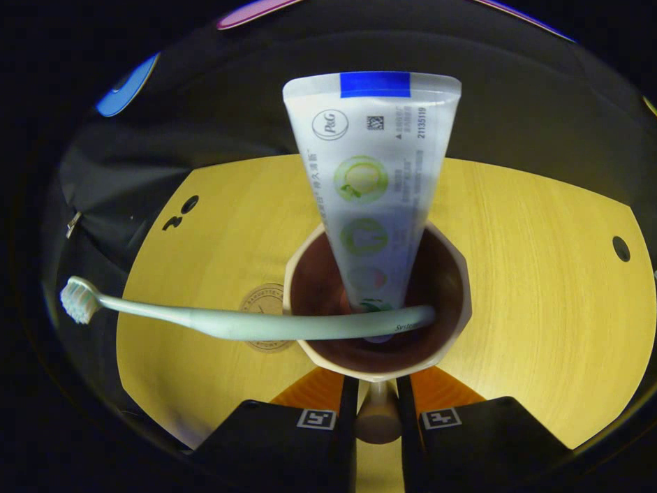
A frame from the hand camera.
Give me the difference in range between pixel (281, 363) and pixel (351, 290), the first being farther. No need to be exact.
Approx. 6 cm.
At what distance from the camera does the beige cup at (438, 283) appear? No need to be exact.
Approx. 10 cm.
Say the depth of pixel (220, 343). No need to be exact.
Approx. 20 cm.
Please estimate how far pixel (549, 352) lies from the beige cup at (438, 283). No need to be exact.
Approx. 15 cm.
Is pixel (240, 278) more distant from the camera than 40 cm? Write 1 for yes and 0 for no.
0
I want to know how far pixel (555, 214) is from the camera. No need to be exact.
Approx. 15 cm.
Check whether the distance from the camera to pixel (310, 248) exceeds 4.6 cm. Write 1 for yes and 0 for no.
1
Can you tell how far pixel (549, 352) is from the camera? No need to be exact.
Approx. 10 cm.
